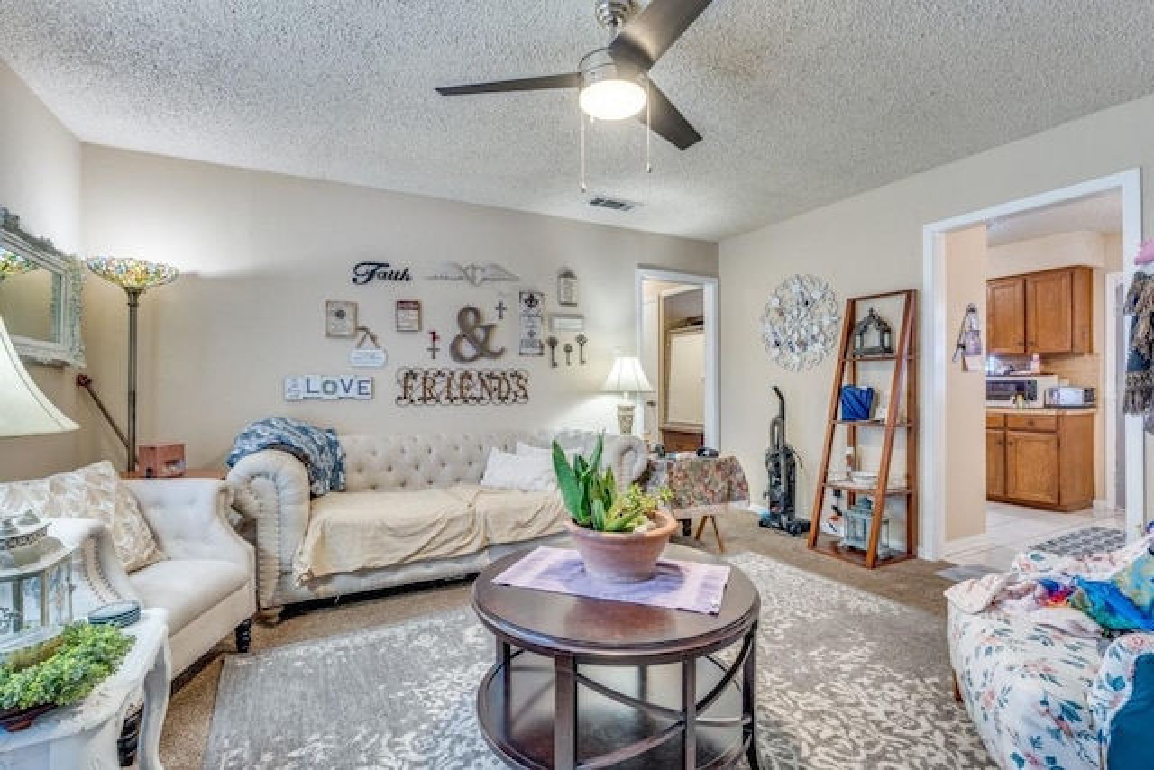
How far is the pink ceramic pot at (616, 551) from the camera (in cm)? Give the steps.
Opposite edges: (570, 536), (677, 524)
Real size ≈ 32.0 cm
Apparent size = √((677 - 570)² + (536 - 524)²) = 108 px
Focal length ≈ 550 px
Depth = focal length × real size / apparent size = 550 × 32.0 / 108 = 163.0 cm
